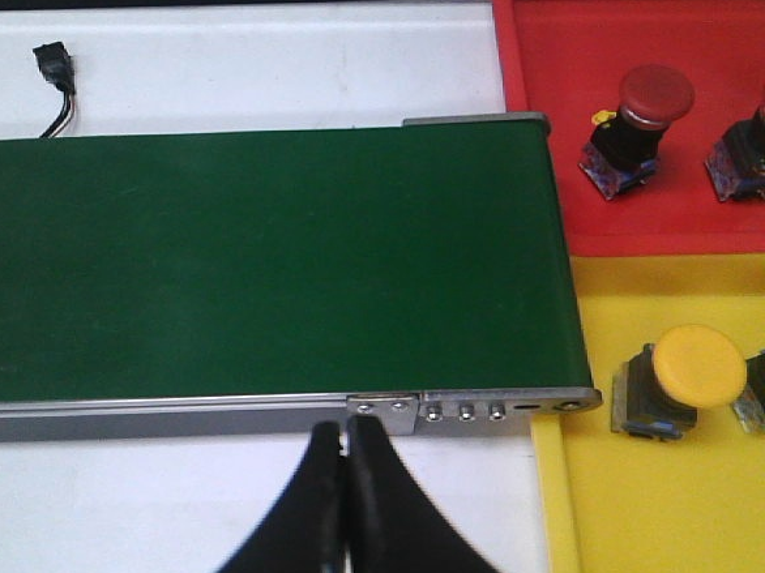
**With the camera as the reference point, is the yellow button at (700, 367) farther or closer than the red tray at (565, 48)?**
closer

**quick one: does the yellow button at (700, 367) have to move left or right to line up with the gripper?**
left

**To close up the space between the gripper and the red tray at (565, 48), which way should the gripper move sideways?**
right

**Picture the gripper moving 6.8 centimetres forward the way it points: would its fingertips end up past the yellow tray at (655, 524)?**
nope

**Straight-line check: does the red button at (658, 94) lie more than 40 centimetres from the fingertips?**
nope

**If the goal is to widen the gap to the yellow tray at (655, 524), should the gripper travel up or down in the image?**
up

